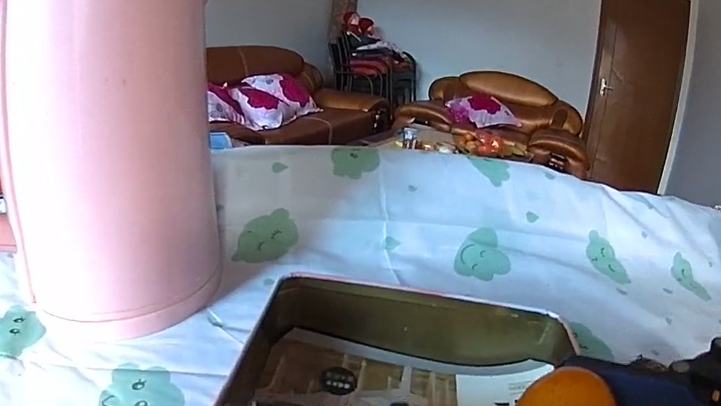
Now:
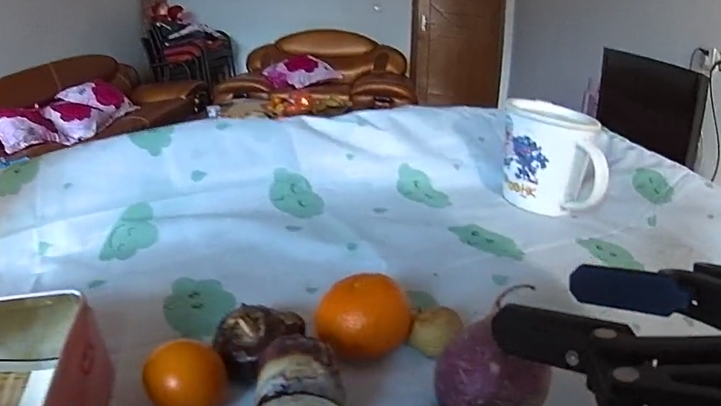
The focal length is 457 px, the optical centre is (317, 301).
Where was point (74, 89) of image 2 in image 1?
[262, 78]
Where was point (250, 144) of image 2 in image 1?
[572, 200]
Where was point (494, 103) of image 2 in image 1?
[656, 182]
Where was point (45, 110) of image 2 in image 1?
[232, 91]
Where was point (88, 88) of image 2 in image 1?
[275, 80]
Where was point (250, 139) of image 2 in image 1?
[572, 195]
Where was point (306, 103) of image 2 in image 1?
[496, 146]
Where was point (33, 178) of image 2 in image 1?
[374, 169]
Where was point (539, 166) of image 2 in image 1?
out of view
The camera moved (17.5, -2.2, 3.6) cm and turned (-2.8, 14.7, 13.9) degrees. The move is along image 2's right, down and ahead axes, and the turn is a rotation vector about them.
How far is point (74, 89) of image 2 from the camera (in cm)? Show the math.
Match in image 1: (262, 78)
Lens distortion: too large to triangulate
Estimated depth: about 243.8 cm
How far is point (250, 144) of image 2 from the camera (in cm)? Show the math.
Match in image 1: (572, 200)
Lens distortion: too large to triangulate
Estimated depth: about 40.0 cm
